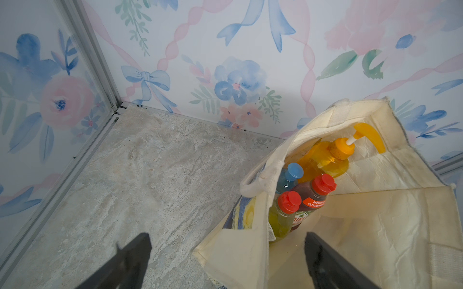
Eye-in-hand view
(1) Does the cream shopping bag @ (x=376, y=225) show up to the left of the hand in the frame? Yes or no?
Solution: no
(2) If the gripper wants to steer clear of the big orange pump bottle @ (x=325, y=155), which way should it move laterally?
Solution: left
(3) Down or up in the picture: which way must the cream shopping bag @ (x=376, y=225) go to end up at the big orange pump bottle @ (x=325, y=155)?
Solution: up
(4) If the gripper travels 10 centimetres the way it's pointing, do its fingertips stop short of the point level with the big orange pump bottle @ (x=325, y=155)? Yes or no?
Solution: yes
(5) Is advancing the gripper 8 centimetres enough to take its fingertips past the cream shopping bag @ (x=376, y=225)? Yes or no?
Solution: no
